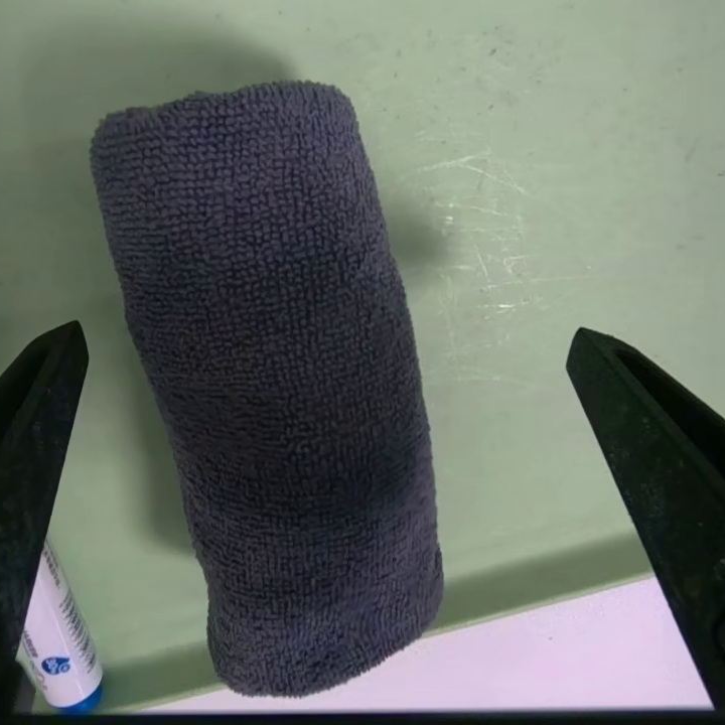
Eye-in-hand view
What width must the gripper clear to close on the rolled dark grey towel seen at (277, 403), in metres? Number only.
0.051
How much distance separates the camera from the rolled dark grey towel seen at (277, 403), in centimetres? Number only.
11.2
